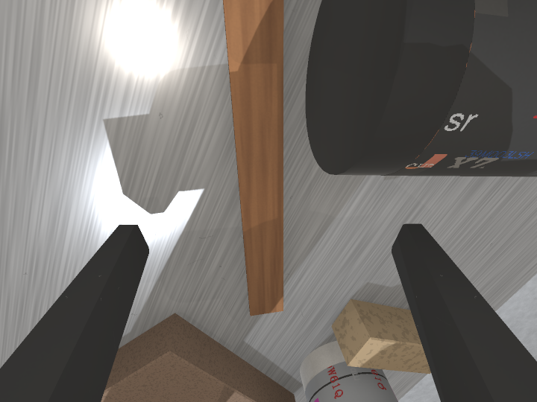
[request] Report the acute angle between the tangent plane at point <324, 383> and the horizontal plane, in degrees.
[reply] 90
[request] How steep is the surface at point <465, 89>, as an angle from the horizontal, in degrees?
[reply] 2
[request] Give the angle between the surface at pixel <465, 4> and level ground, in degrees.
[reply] 32
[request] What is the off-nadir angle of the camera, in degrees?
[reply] 31
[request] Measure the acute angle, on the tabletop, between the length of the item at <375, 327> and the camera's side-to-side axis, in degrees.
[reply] 23
